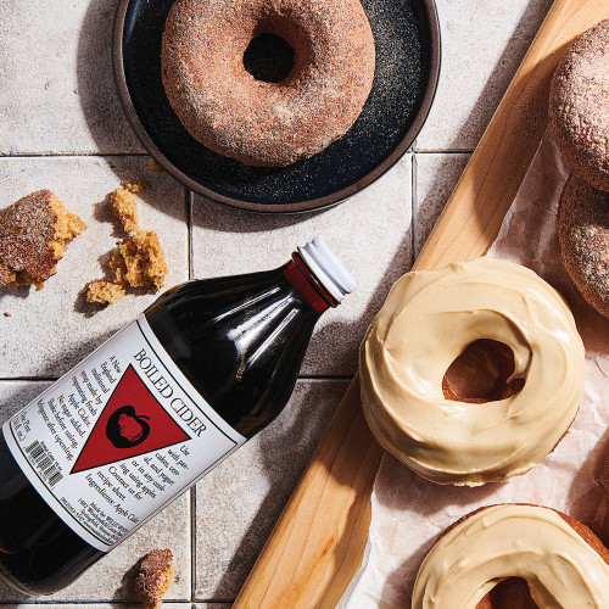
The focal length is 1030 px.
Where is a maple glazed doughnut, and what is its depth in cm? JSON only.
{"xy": [440, 341], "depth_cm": 39.8}
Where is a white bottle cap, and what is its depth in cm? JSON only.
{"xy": [328, 268], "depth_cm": 37.4}
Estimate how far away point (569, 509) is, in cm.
42.1
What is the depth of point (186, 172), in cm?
43.4
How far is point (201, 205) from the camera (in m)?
0.44
